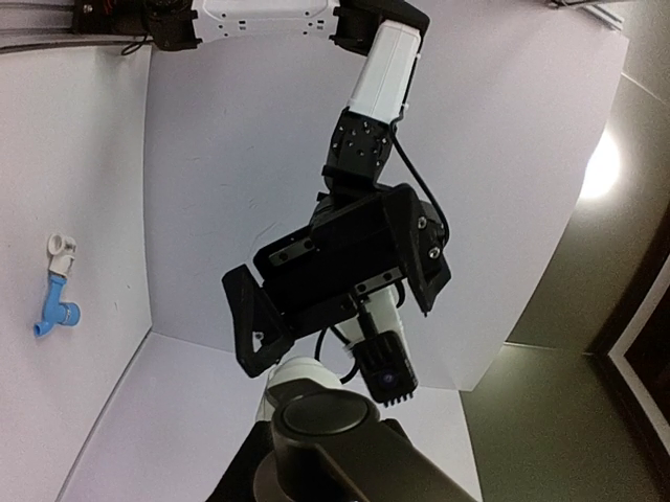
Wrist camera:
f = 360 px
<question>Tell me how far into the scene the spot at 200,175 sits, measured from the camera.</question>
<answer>I'd say 0.717 m.</answer>
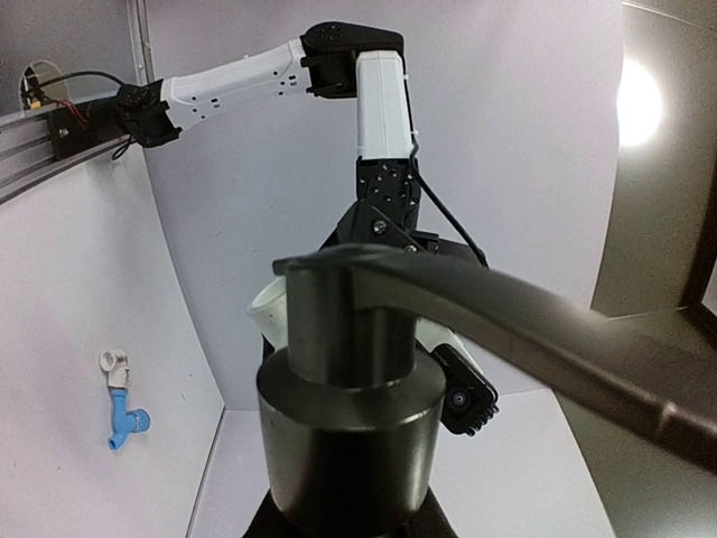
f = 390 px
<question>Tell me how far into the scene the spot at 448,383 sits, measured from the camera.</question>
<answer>I'd say 0.215 m.</answer>
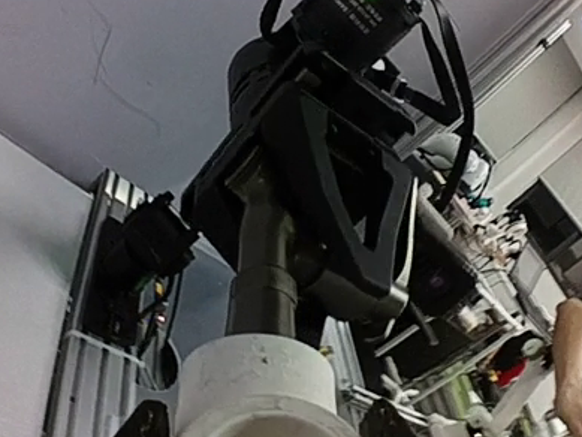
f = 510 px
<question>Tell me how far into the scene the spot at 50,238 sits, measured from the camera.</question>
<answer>I'd say 0.606 m.</answer>
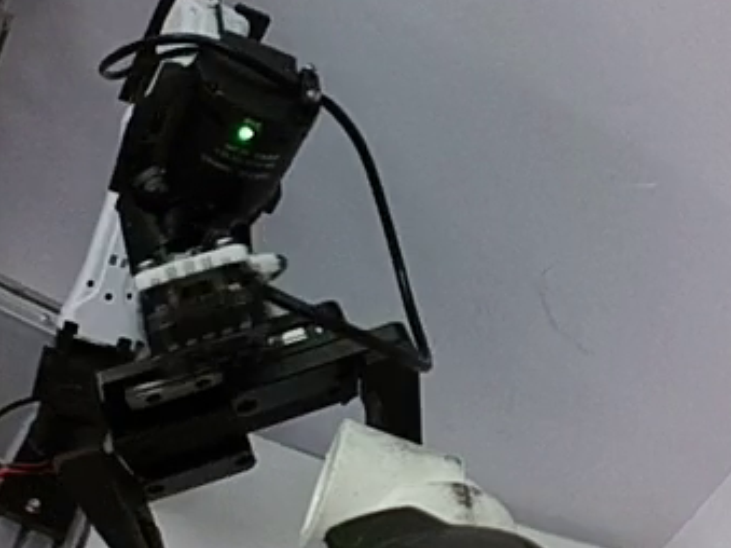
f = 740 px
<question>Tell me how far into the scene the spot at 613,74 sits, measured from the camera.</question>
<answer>I'd say 0.692 m.</answer>
